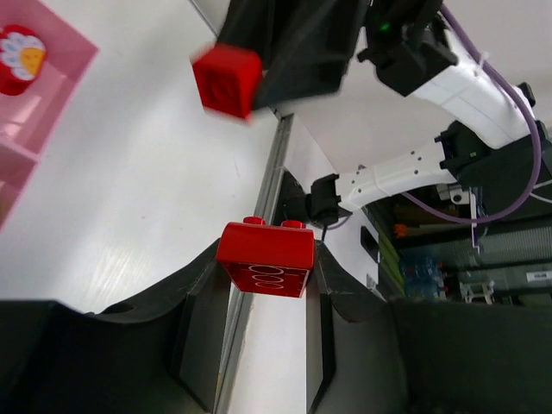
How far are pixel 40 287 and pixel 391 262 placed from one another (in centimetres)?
414.2

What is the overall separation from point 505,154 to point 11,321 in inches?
20.87

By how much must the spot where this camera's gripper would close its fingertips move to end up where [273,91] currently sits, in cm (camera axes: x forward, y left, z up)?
(4.8, -0.5, 8.6)

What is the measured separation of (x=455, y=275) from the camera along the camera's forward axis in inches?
178.04

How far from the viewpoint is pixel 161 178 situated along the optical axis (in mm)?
483

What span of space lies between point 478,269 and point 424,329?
5.189 m

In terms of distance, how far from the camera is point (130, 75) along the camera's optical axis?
47.5 cm

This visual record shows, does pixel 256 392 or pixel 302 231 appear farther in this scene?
pixel 256 392

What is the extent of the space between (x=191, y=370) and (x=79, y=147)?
393 millimetres

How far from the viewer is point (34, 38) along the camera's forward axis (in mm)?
342

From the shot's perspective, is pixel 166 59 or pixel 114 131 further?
pixel 166 59

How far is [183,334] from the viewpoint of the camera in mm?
71

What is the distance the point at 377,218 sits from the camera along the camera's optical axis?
405.5 centimetres

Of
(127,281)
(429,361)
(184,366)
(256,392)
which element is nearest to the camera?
(429,361)

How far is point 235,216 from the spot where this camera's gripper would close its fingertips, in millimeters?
456

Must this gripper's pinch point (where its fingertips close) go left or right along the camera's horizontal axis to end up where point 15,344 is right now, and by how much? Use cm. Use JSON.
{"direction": "left", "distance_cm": 1.9}

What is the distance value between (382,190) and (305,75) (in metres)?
0.407

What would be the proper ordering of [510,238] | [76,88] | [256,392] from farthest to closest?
[510,238] > [256,392] > [76,88]

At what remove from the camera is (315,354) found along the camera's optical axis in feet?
0.297

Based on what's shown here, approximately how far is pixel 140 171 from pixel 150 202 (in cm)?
4.4

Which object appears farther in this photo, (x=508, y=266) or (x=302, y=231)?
(x=508, y=266)

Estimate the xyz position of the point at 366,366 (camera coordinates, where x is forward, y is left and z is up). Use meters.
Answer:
(0.053, -0.014, -0.025)

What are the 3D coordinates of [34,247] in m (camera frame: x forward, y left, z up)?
(0.333, 0.239, -0.037)

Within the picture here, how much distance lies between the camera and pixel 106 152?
1.375 ft

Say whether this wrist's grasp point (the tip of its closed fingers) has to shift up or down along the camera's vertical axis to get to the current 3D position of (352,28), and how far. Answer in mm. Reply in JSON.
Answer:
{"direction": "up", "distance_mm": 130}

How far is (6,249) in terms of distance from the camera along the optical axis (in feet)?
1.026

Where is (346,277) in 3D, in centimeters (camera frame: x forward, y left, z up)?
(9.9, -2.1, -2.0)
